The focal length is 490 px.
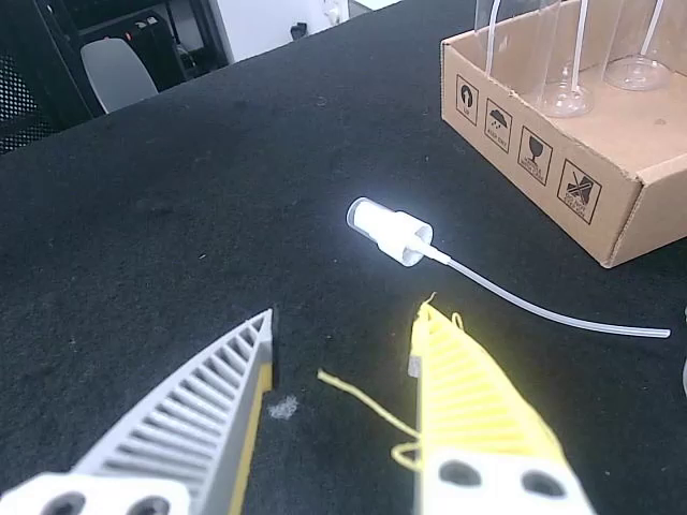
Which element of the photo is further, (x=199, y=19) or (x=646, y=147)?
(x=199, y=19)

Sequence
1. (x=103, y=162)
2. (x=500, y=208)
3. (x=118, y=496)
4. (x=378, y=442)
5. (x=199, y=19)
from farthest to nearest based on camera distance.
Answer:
(x=199, y=19) → (x=103, y=162) → (x=500, y=208) → (x=378, y=442) → (x=118, y=496)

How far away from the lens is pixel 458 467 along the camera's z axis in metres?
0.08

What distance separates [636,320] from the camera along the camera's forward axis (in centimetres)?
23.2

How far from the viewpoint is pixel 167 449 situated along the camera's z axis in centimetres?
8.8

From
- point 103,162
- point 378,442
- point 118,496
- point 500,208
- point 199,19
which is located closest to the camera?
point 118,496

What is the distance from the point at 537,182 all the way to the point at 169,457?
0.867 feet

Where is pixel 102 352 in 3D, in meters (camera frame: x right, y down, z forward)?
(-0.128, 0.056, 0.272)

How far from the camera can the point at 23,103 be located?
65.7 centimetres

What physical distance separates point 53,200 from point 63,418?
203 millimetres

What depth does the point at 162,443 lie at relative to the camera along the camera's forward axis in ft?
0.29

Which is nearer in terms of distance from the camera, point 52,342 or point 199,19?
point 52,342

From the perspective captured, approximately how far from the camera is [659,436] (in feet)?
0.64

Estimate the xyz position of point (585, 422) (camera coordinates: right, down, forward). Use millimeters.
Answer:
(105, 72, 204)

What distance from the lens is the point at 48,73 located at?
0.62m

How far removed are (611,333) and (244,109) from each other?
0.33 metres

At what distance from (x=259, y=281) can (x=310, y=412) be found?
9.0cm

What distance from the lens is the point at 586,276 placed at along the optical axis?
25.4cm

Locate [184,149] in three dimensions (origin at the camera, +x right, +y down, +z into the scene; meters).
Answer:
(-0.123, -0.083, 0.403)

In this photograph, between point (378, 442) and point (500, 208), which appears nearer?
point (378, 442)

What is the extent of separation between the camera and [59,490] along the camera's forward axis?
74 mm

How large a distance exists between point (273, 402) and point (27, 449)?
124 millimetres

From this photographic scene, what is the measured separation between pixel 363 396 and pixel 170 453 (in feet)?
0.49
